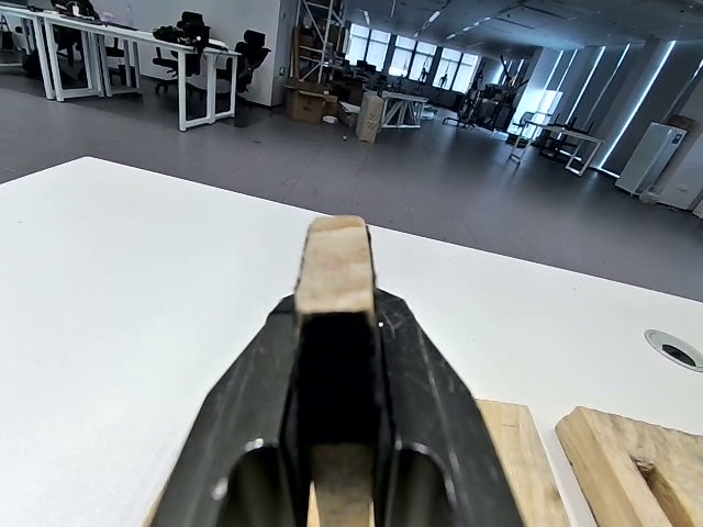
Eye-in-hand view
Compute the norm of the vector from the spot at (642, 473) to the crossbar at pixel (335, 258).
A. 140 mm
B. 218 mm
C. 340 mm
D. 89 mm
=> B.
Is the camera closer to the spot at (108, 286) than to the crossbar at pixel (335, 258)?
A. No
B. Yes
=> A.
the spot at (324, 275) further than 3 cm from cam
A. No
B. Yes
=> B.
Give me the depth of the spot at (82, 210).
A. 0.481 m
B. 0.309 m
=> B.
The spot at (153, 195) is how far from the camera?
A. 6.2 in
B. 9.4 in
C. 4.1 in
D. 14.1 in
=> D.
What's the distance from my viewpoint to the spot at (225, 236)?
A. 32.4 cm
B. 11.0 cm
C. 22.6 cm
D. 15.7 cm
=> A.
